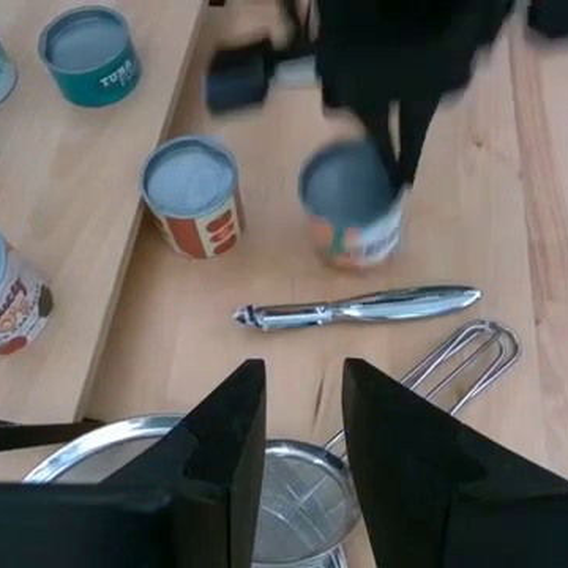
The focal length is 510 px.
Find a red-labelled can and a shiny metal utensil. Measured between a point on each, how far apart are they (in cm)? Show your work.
Red-labelled can: pixel (191, 174), depth ≈ 33.9 cm
Shiny metal utensil: pixel (401, 305), depth ≈ 34.0 cm
Gap across the image ≈ 16.4 cm
Depth gap = 34.0 − 33.9 = 0.1 cm
Distance = √(gap across the image² + depth gap²) = √(16.4² + 0.1²) = 16.4 cm
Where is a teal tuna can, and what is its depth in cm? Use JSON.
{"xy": [85, 44], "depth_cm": 35.8}
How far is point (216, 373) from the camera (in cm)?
33.4
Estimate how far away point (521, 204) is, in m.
0.371
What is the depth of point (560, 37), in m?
0.215
